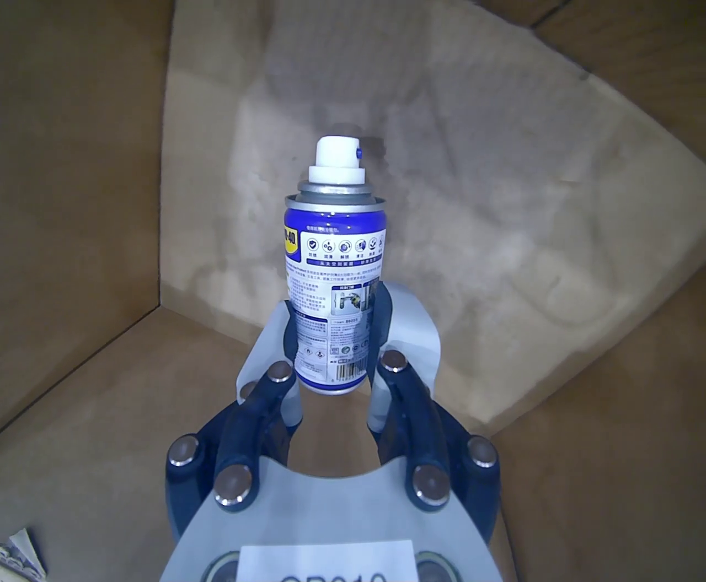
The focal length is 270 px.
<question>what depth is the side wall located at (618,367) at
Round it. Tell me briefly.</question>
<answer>About 0.14 m.</answer>
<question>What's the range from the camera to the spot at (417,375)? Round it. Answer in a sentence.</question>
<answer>It's roughly 0.08 m from the lens.</answer>
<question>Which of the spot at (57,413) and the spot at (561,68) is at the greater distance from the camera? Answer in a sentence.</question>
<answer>The spot at (57,413) is deeper.</answer>
